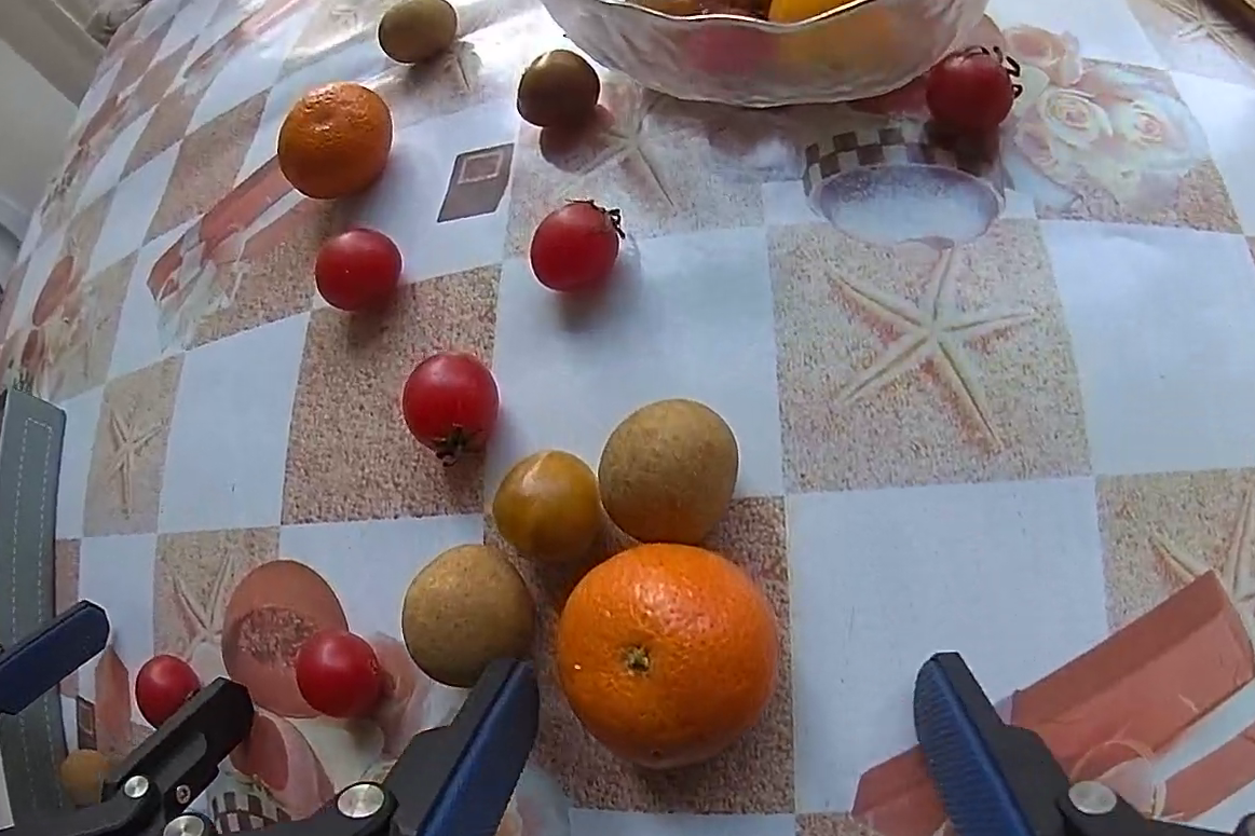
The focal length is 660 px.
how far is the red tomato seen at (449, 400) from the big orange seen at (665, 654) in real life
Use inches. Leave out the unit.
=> 2.8
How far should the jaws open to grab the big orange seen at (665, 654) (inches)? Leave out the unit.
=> 1.4
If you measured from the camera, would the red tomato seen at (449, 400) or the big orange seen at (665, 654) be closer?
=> big orange
